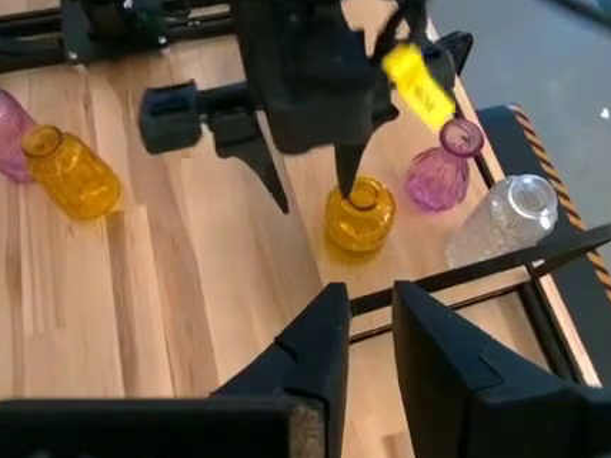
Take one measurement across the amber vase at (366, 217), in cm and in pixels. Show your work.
True size: about 5.9 cm
Endpoints: (324, 217), (394, 217)
Apparent size = 394 - 324 = 70 px
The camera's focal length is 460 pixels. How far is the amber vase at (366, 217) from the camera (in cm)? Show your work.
Depth = focal length * true size / apparent size = 460 * 5.9 / 70 = 38.8 cm
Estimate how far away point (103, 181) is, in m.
0.477
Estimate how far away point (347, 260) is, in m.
0.449
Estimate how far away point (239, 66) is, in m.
0.589
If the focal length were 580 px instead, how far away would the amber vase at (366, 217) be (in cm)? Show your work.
Depth = focal length * true size / apparent size = 580 * 5.9 / 70 = 48.9 cm
